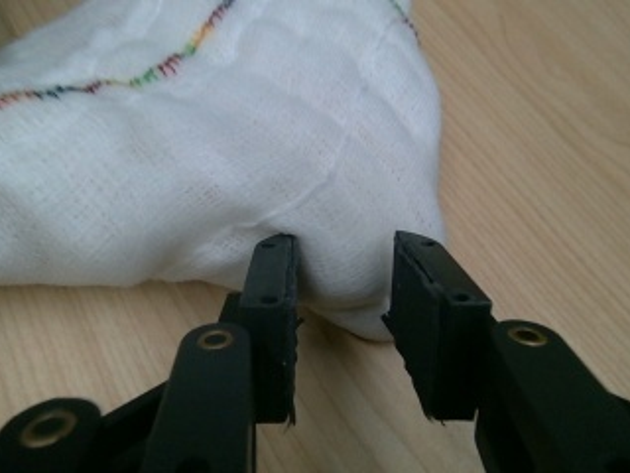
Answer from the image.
(1) I'd like to know which is nearer the camera: the spot at pixel <180, 215> or the spot at pixel <605, 28>. Reply in plain English.
Solution: The spot at pixel <180, 215> is in front.
(2) So how far away from us is the cloth at <136, 166> in this picture? Use metres. Reply in plain English.
Solution: Around 0.087 meters.
(3) So how far is the cloth at <136, 166> from the spot at pixel <359, 328>? Use metres. Reply in plain English.
Solution: Straight line: 0.067 meters.
(4) Camera-to-spot at pixel <359, 328> range? Use metres. Reply in plain English.
Solution: 0.113 meters, roughly.
(5) How far would I have to move to get from the spot at pixel <469, 38> to the spot at pixel <180, 215> in a straight line? Use metres. Reply in plain English.
Solution: Approximately 0.147 meters.
